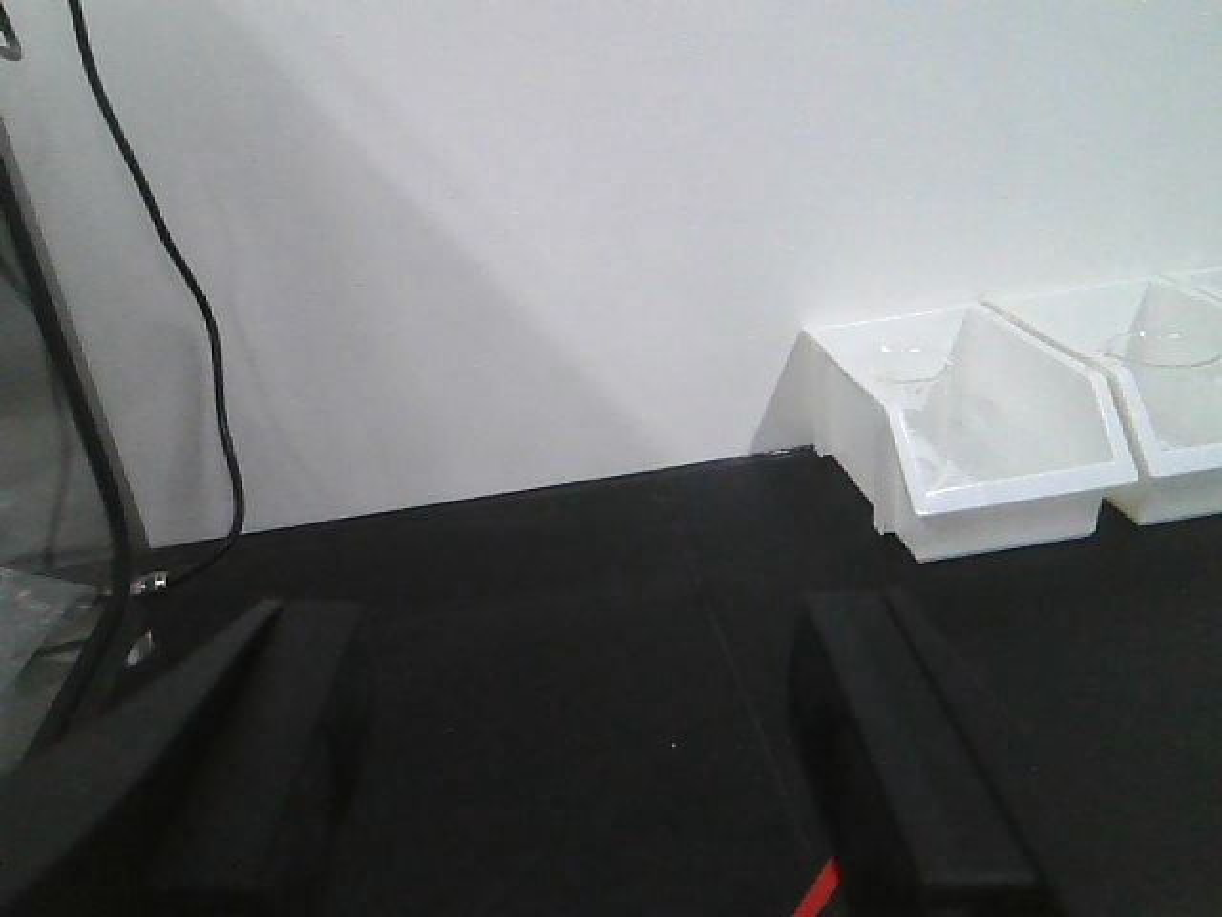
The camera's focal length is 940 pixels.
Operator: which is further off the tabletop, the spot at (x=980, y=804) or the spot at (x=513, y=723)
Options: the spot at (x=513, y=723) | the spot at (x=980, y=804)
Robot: the spot at (x=980, y=804)
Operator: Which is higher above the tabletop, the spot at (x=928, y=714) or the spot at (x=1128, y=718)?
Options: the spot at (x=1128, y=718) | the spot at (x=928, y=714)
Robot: the spot at (x=928, y=714)
